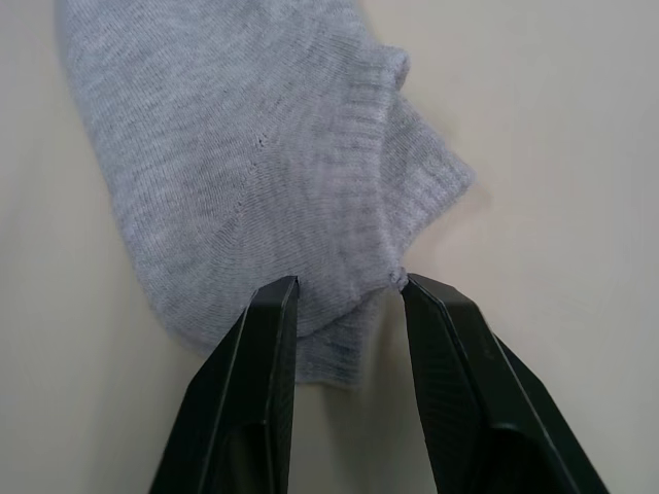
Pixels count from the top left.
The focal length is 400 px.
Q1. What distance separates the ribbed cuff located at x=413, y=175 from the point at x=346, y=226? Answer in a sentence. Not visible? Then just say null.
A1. It comes to 0.021 metres.

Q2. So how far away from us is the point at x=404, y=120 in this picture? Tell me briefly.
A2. Roughly 0.101 metres.

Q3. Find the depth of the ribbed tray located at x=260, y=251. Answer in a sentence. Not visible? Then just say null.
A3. null

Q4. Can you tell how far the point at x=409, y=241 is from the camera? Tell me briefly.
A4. Looks like 0.098 metres.

